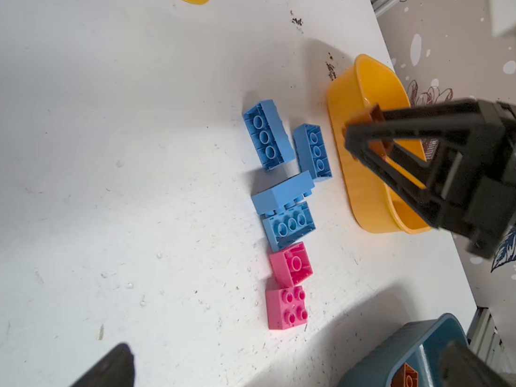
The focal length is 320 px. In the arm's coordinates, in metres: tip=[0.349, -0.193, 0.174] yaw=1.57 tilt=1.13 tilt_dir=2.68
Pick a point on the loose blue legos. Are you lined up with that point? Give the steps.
Loose blue legos: pixel (267, 134)
Spot straight below the gripper: (105, 355)
Gap right in the image ≈ 0.105 m
Gap up in the image ≈ 0.191 m
Image right, in the arm's axes = (cos(yaw), sin(yaw)) = (cos(1.57), sin(1.57)) = (0.001, 1.000)
Image up, in the arm's axes = (-sin(yaw), cos(yaw)) = (-1.000, 0.001)
Move = gap right · image right + gap up · image up = 0.105 · (0.001, 1.000) + 0.191 · (-1.000, 0.001) = (-0.191, 0.105) m
New position = tip + move = (0.349, -0.193) + (-0.191, 0.105) = (0.158, -0.088) m
Length of the move = √((-0.191)² + 0.105²) = 0.218 m
Lined up (within 0.02 m)? 0.218 ≥ 0.02, so no
